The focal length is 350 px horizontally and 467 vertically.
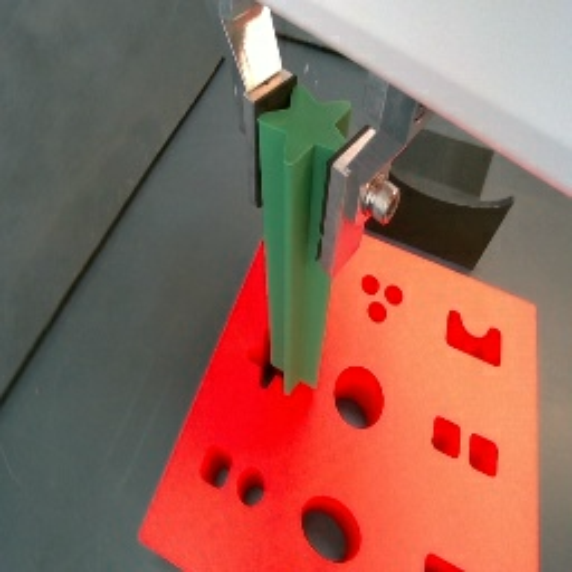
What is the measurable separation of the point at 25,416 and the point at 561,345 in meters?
0.474

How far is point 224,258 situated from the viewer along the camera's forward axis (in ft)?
1.171

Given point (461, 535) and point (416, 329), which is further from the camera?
point (416, 329)

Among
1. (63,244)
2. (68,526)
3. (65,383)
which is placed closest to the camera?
(68,526)

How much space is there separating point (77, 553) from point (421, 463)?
245mm

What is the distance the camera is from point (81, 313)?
32.9cm

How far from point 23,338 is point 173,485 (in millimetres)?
185

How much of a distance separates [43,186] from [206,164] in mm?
166

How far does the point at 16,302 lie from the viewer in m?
0.300

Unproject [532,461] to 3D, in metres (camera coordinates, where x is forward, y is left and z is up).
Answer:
(0.230, -0.168, -0.086)

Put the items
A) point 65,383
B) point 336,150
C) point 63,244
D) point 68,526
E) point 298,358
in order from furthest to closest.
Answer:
point 63,244 → point 65,383 → point 68,526 → point 298,358 → point 336,150

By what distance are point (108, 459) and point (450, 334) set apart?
11.24 inches

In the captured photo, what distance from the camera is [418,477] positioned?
22.5 cm

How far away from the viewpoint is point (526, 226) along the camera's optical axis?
1.241 ft

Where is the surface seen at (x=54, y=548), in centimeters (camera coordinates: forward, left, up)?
(24.8, 16.1, -14.0)

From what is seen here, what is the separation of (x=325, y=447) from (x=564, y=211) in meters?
0.358

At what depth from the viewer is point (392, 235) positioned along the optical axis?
368 millimetres

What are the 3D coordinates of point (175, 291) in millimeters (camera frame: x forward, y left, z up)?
(340, 101, -2)

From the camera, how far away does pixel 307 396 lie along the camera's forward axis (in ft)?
0.809

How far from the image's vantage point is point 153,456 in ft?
0.904

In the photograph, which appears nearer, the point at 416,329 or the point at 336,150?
the point at 336,150

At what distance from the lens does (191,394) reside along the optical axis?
0.975 ft

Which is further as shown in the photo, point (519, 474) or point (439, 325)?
point (439, 325)
